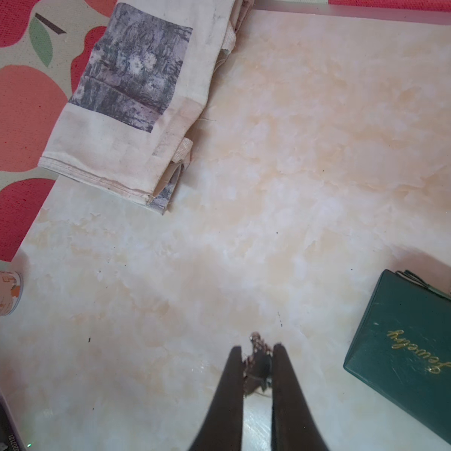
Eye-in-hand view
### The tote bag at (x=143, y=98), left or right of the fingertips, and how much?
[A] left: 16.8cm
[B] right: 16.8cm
[A] left: 16.8cm

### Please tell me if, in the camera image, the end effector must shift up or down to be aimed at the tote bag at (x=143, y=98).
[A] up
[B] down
[A] up

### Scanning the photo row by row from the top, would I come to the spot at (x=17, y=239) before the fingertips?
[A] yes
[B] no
[A] yes

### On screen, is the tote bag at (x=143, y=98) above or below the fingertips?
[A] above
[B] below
[A] above

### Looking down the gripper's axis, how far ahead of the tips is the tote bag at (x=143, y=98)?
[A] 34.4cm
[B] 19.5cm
[A] 34.4cm

